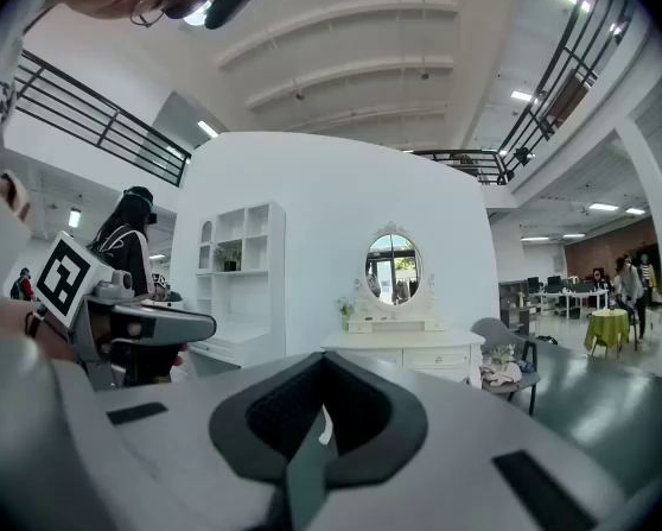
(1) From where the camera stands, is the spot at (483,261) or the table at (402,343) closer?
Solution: The table at (402,343)
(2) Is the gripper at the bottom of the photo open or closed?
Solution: It appears to be closed or nearly closed.
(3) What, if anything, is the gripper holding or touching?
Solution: Nothing that can be seen.
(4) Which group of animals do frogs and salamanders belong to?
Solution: Frogs and salamanders are amphibians.
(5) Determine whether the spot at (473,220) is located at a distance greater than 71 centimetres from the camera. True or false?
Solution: True
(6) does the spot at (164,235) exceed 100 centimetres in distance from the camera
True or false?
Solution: True
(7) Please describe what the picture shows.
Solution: A wide-angle view from a gripper shows a large white indoor hall with a white dressing table and oval mirror, a white shelving unit, a grey chair, a second gripper-like device bearing a black-and-white marker, and several people in the background.
